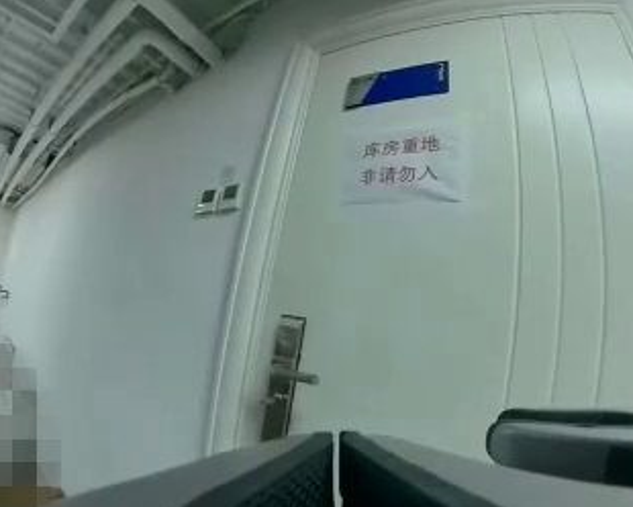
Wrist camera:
[request] How far is point [295, 209] from me, looking through this camera?
[reply] 81.7 cm
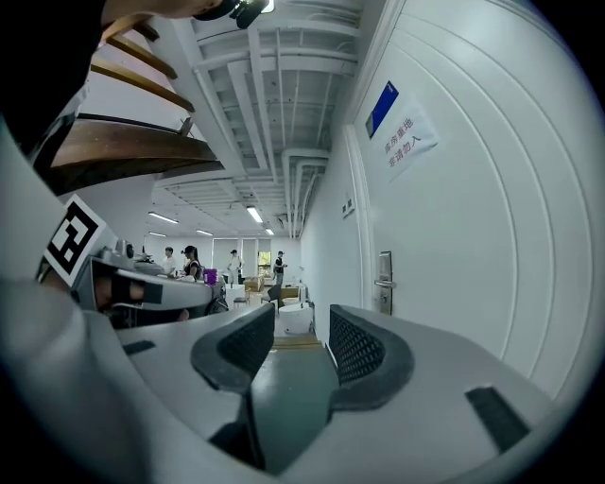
[request] How far is point [198, 185] from me, looking through this camera?
[reply] 233.9 cm
